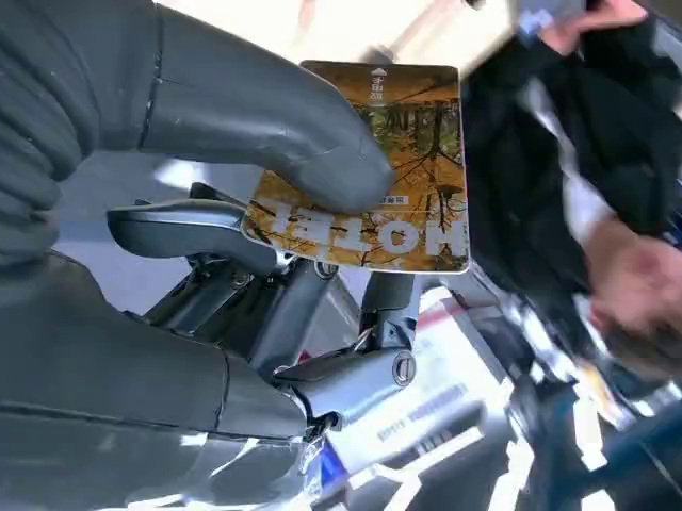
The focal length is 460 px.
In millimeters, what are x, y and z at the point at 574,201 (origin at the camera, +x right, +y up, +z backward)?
(405, 93, -769)

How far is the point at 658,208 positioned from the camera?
735mm

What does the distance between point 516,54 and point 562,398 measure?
446.0 centimetres

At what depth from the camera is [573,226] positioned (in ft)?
2.51

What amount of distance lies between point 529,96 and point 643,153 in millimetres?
214

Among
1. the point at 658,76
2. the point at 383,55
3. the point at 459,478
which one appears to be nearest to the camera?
the point at 383,55

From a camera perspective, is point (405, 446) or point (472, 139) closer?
point (472, 139)

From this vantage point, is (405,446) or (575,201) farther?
(405,446)

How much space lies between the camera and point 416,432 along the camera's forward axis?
13.979 ft

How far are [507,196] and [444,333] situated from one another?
13.160 ft

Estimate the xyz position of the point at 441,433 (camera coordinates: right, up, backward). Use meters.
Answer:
(0.950, -1.682, -4.261)

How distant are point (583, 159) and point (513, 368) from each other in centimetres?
421.3

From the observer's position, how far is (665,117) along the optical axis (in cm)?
71.7

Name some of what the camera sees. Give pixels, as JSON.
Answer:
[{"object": "card", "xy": [422, 160]}]

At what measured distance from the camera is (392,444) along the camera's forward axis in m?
4.21

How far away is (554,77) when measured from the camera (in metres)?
0.79

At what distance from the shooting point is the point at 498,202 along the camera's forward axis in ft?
2.65

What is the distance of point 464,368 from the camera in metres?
4.49
